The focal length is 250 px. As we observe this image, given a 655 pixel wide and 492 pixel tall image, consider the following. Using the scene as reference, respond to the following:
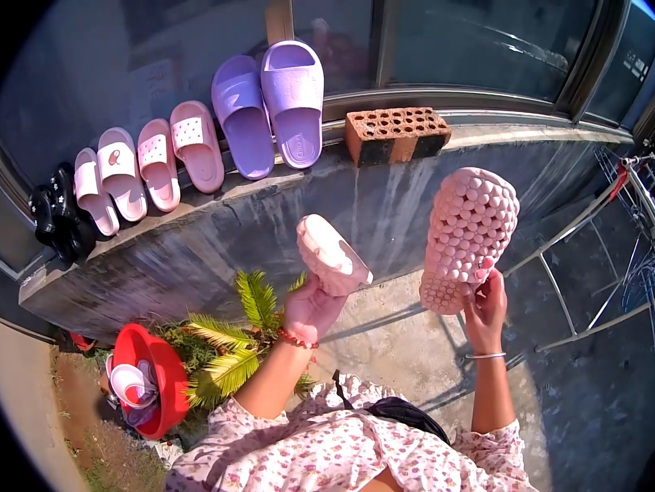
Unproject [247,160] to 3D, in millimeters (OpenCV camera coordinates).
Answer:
(-176, -182, 507)

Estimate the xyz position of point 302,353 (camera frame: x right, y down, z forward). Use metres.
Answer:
(-0.041, 0.164, 0.363)

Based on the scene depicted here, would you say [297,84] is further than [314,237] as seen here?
Yes

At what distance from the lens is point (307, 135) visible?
0.489 m

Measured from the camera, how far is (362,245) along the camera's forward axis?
95.2 cm

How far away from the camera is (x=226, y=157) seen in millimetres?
539

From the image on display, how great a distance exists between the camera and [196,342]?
3.395 feet

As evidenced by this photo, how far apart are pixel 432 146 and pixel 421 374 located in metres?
1.281

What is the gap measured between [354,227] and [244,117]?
489mm

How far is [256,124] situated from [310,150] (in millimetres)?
129

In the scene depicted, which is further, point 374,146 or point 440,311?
point 374,146

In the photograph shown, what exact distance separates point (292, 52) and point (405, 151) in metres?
0.321

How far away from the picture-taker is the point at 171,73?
84.5 centimetres

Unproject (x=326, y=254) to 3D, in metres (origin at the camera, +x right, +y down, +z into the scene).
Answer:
(-0.001, 0.010, 0.279)

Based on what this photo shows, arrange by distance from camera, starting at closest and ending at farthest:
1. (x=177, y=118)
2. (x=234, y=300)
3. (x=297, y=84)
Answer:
(x=297, y=84), (x=177, y=118), (x=234, y=300)

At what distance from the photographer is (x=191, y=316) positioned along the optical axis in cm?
87.4

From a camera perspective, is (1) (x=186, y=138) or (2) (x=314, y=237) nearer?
(2) (x=314, y=237)

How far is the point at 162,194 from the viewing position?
1.628 feet

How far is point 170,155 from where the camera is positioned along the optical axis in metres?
0.463

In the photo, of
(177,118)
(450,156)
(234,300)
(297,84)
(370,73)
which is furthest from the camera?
(234,300)

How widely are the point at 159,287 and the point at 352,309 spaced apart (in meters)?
1.066

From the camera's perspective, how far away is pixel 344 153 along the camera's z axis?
560 mm

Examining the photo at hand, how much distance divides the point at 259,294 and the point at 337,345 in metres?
0.672
